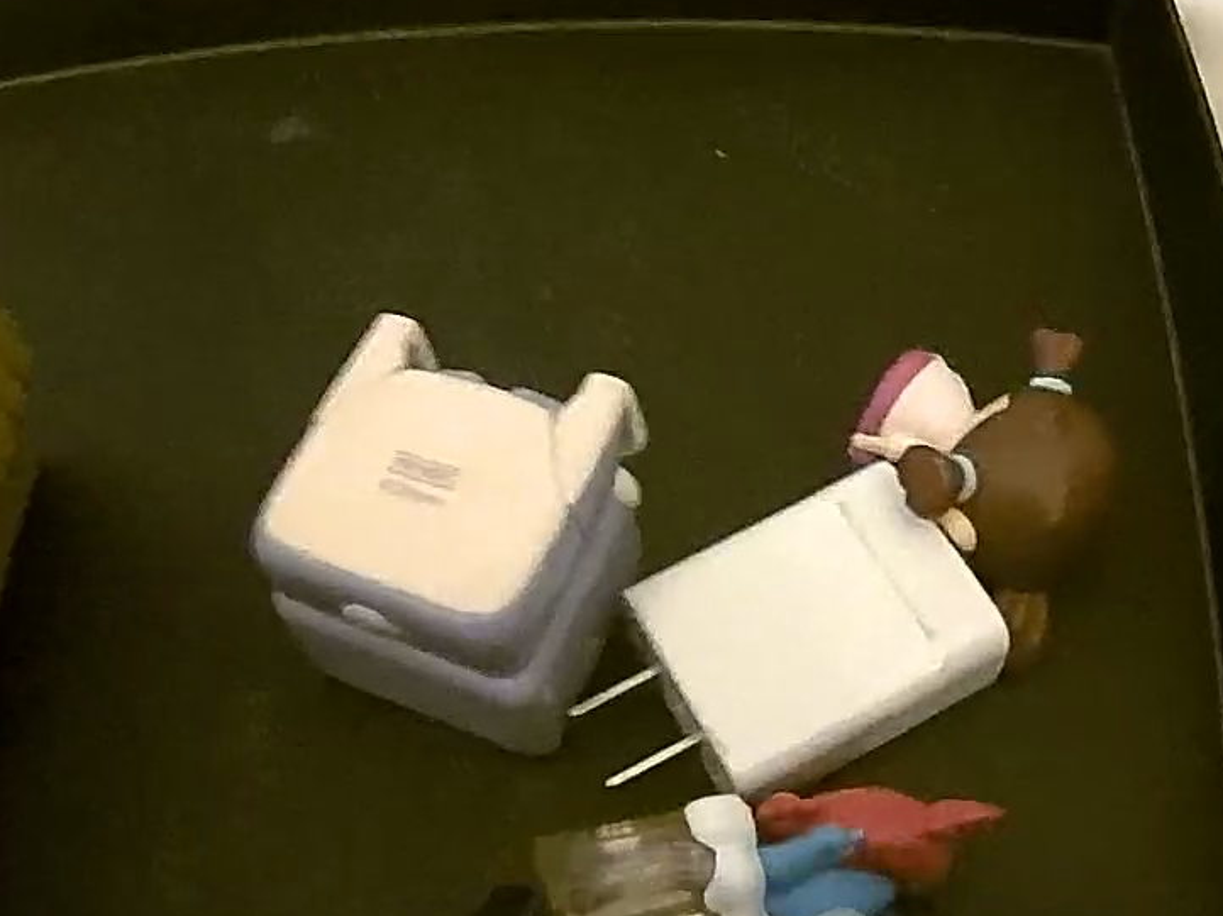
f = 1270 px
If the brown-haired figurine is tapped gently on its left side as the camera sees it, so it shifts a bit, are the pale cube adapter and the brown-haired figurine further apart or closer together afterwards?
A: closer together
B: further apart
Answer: B
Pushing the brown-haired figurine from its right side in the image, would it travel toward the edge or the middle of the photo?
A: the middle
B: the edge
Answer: A
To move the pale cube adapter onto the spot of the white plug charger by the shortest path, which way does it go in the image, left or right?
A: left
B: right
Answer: B
